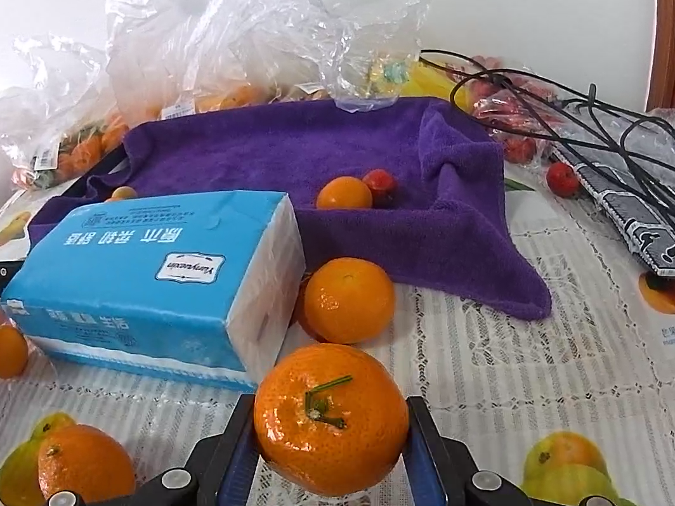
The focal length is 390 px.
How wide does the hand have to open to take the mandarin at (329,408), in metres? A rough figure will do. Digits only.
0.04

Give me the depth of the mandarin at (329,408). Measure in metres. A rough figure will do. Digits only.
0.09

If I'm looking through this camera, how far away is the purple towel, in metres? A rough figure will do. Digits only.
0.19

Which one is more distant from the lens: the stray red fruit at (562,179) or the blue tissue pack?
stray red fruit

